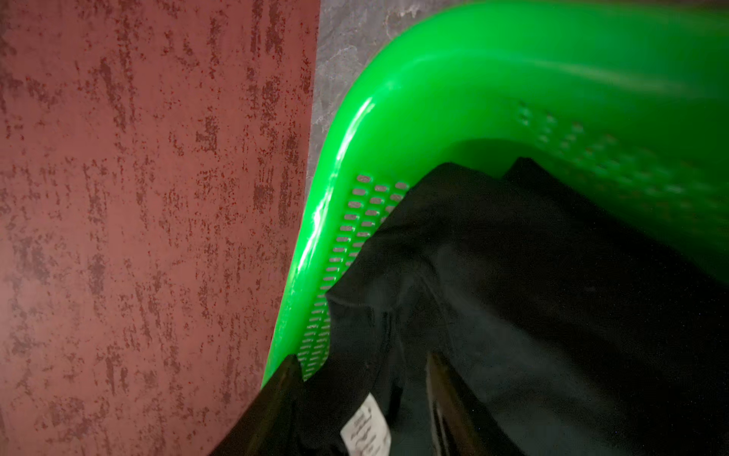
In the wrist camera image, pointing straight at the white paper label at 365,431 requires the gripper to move down.
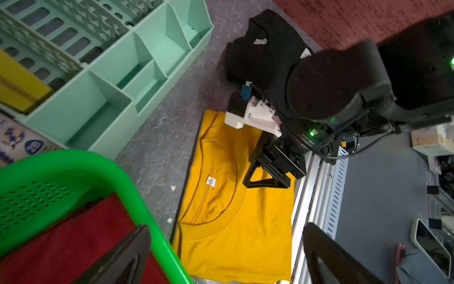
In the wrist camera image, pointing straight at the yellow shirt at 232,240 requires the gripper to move down.
